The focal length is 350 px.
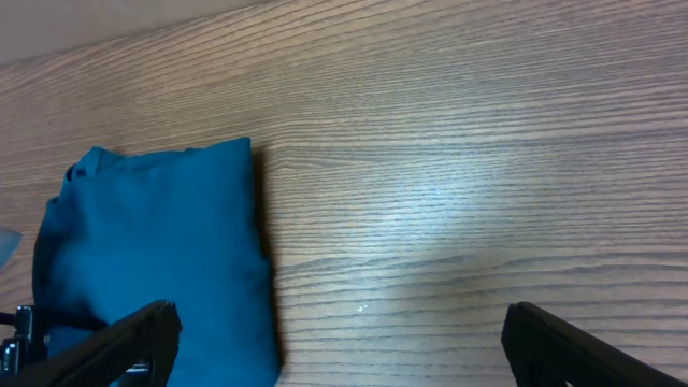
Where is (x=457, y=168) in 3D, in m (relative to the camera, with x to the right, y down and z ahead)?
(0.093, -0.019, 0.279)

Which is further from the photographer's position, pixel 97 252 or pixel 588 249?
pixel 97 252

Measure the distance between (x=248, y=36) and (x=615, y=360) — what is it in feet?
1.232

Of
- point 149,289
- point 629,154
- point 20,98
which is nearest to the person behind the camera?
point 629,154

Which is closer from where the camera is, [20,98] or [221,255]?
[221,255]

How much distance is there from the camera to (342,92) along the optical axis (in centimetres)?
31.6

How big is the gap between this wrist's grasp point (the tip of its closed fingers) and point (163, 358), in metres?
0.046

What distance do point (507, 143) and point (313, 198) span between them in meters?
0.166

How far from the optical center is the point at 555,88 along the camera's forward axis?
26.5 cm

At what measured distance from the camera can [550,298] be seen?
0.249 m

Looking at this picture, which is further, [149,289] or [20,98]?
[20,98]

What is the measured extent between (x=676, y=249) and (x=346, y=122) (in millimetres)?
255

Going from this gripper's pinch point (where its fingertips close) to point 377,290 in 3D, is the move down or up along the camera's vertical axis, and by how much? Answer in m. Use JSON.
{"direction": "down", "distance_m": 0.046}

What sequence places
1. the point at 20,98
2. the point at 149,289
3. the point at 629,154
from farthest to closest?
the point at 20,98
the point at 149,289
the point at 629,154

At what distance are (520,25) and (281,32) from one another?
0.215 meters

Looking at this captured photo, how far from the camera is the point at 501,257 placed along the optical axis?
0.262 metres

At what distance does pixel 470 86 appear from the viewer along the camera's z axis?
0.929 ft

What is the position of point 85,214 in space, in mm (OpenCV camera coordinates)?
(-232, 20, 314)

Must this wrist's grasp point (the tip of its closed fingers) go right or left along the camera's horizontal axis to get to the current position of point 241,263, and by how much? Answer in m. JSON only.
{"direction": "left", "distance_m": 0.080}

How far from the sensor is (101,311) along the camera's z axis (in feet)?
0.990

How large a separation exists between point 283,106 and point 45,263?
26.7 centimetres

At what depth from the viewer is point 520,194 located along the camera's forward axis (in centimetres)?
26.3

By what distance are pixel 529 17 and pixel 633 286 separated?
0.214 meters

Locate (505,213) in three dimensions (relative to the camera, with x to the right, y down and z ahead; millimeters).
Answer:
(126, 16, 265)

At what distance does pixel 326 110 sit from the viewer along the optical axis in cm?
31.8

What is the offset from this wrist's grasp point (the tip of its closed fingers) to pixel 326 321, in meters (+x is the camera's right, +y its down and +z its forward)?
(-0.012, 0.075, 0.200)

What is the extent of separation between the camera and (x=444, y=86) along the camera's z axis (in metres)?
0.289
